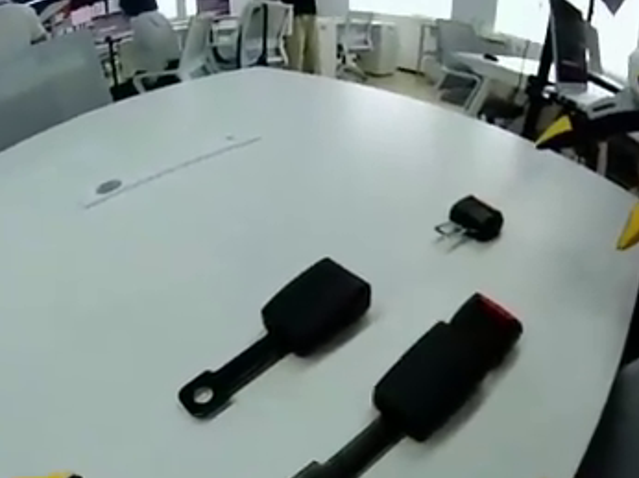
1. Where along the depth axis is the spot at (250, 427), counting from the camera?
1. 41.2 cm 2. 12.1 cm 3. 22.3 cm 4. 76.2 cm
3
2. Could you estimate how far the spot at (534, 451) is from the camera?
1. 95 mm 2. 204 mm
2
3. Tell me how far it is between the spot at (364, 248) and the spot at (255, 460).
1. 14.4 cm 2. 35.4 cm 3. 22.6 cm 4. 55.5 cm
3
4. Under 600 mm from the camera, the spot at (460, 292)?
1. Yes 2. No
1
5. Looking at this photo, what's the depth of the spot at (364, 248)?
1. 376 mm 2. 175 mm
1
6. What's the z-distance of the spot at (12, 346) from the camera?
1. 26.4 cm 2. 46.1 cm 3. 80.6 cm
1
